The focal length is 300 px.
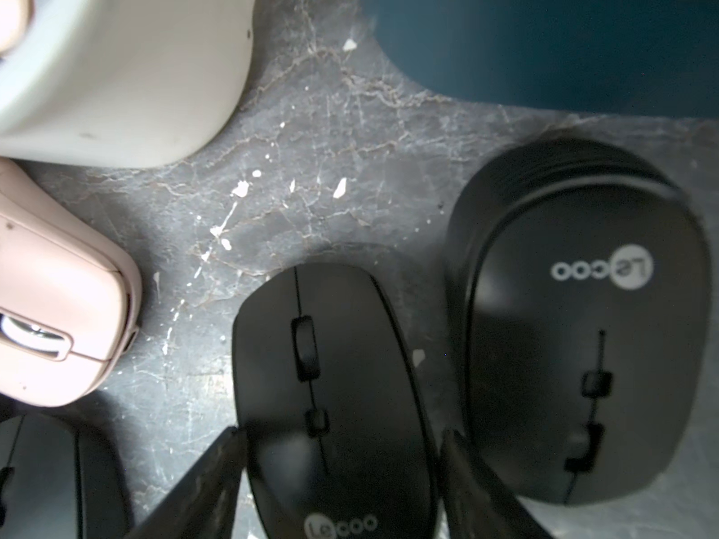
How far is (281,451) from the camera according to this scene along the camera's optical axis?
8.3cm

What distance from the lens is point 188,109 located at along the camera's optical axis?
81mm

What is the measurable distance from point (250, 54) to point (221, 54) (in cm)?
1.9

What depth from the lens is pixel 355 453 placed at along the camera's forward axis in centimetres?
8.1

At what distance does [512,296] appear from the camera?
0.07 meters

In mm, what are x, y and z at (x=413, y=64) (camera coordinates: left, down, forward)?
(-17, -62, 98)

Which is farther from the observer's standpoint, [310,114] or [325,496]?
[310,114]

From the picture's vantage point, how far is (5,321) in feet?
0.29

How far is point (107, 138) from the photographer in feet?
0.23

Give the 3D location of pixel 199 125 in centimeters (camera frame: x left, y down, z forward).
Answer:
(4.9, -4.1, 9.0)

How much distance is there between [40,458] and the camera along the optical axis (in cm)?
10.6

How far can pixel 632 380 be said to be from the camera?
75 millimetres

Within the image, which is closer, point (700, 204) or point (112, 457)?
point (700, 204)

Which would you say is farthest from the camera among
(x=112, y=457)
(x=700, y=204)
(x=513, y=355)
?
(x=112, y=457)

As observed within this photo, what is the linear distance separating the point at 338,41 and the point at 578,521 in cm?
17.2

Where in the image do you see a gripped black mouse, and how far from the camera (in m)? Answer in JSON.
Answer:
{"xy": [326, 373], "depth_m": 0.086}

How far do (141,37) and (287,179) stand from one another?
0.06 metres

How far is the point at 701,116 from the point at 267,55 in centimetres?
13.4
